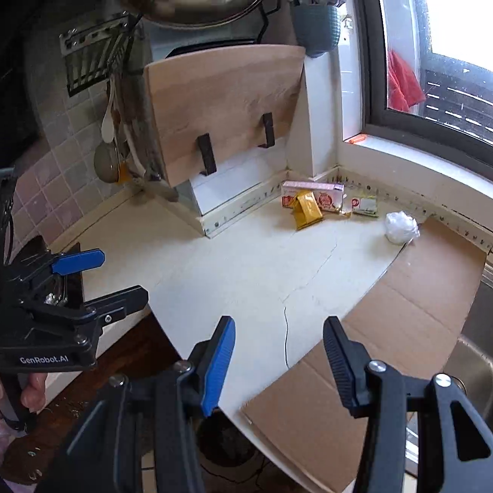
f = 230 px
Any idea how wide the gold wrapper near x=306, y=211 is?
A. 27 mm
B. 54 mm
B.
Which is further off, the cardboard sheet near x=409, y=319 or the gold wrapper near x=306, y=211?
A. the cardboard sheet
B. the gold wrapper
B.
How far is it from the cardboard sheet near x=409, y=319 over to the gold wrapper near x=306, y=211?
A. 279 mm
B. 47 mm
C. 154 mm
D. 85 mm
A.
